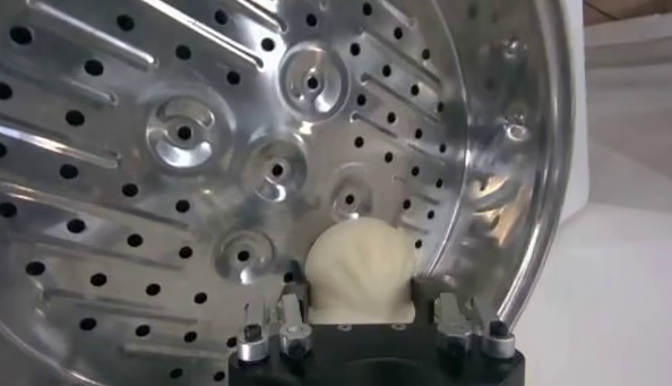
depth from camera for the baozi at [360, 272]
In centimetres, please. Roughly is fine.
22
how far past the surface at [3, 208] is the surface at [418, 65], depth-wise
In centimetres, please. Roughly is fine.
8
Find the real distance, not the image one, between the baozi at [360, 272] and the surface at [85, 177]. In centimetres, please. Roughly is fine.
15
